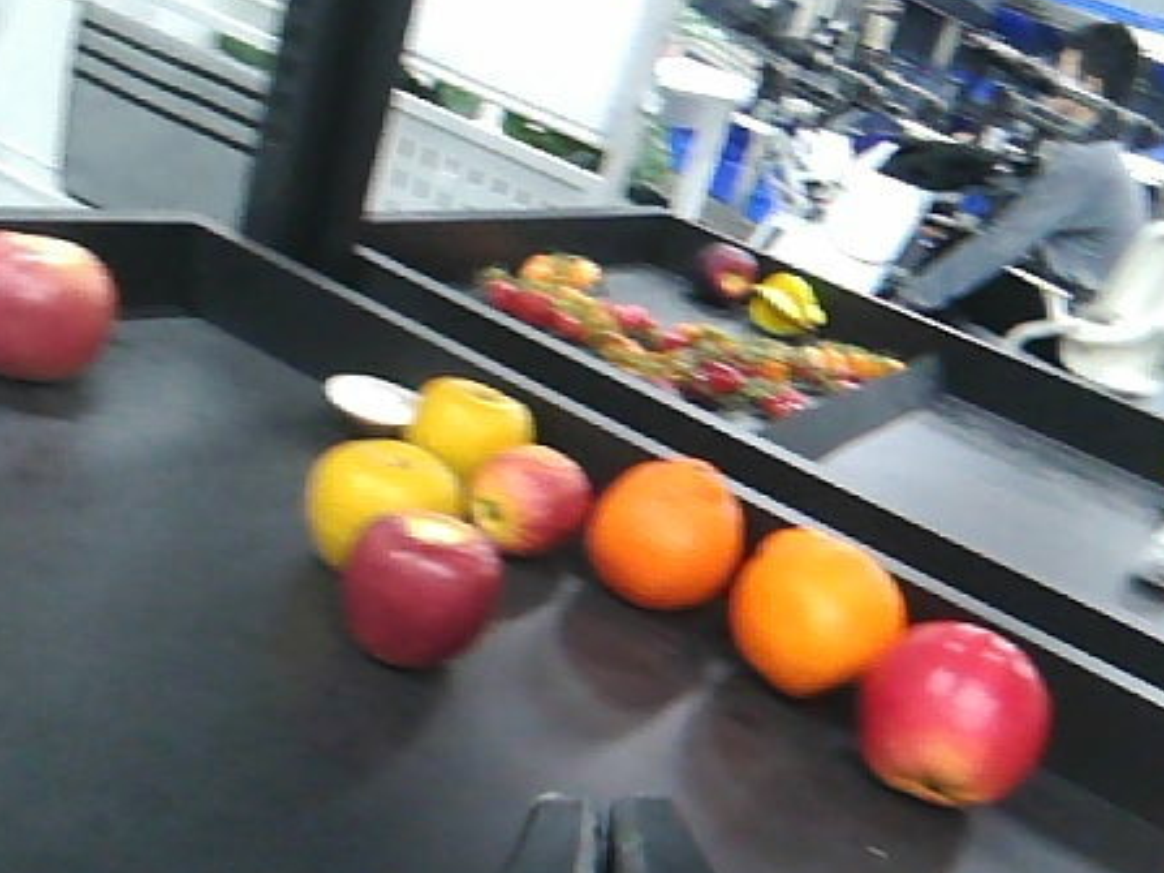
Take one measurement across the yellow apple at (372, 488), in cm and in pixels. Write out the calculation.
Actual size: about 8.0 cm
Edge pixels: (307, 519), (437, 459)
Apparent size = sqrt((437 - 307)^2 + (519 - 459)^2) = 143 px
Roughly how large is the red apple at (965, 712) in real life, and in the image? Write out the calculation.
Actual size: about 9.8 cm
Edge pixels: (860, 712), (1050, 712)
Apparent size = 1050 - 860 = 190 px
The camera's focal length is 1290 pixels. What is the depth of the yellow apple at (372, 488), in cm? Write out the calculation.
Distance = focal length * actual size / apparent size = 1290 * 8.0 / 143 = 72.2 cm
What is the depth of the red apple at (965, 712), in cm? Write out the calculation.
Distance = focal length * actual size / apparent size = 1290 * 9.8 / 190 = 66.5 cm
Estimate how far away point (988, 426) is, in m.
1.515
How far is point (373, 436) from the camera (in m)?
0.904
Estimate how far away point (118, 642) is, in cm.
60.7
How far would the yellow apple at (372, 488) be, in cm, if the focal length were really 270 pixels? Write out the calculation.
Distance = focal length * actual size / apparent size = 270 * 8.0 / 143 = 15.1 cm
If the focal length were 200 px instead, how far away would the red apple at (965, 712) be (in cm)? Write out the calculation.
Distance = focal length * actual size / apparent size = 200 * 9.8 / 190 = 10.3 cm
